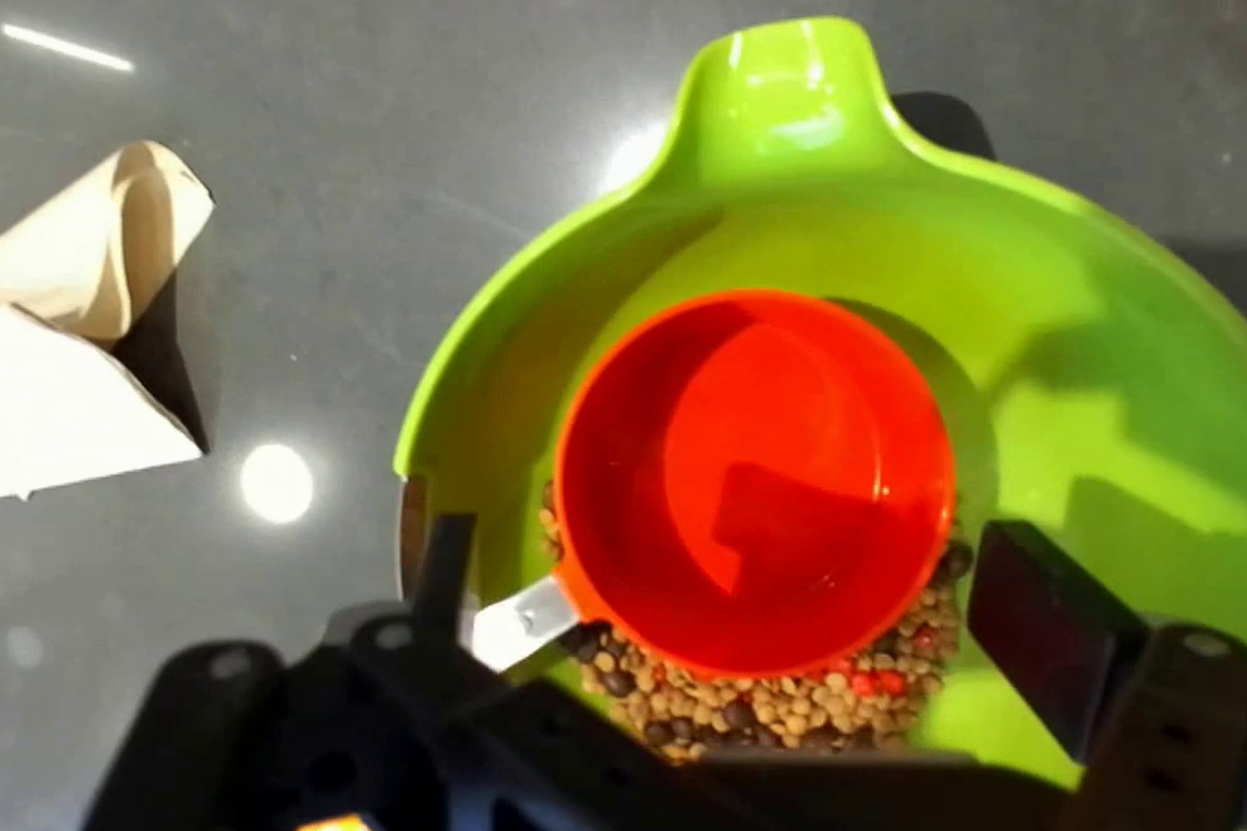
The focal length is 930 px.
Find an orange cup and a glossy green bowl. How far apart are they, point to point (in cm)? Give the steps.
Orange cup: at (773, 455), depth ≈ 25.8 cm
Glossy green bowl: at (1089, 291), depth ≈ 19.2 cm
Offset in the image plane ≈ 6.1 cm
Depth offset = 25.8 - 19.2 = 6.6 cm
Total distance = sqrt(offset in the image plane^2 + depth offset^2) = sqrt(6.1^2 + 6.6^2) = 9.0 cm
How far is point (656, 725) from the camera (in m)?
0.26
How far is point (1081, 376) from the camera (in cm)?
21.1
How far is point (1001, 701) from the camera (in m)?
0.24
